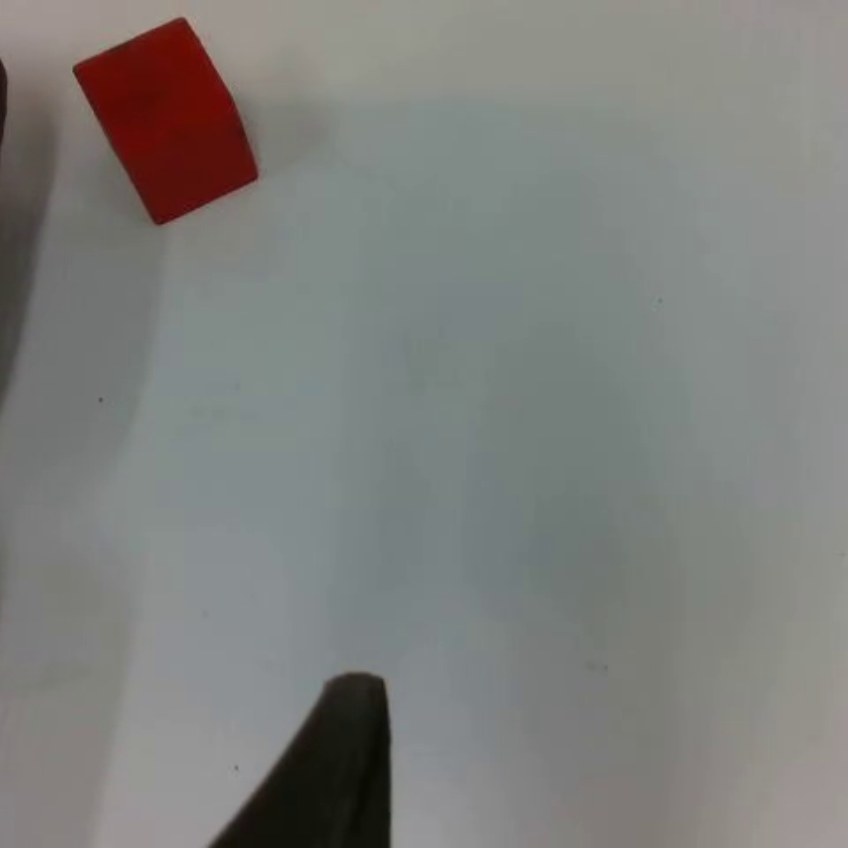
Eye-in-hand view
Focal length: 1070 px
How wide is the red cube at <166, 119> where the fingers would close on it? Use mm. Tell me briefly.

From the image, the width of the red cube at <166, 119> is estimated at 49 millimetres.

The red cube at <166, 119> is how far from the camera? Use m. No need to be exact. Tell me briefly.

The red cube at <166, 119> is at a depth of 0.41 metres.

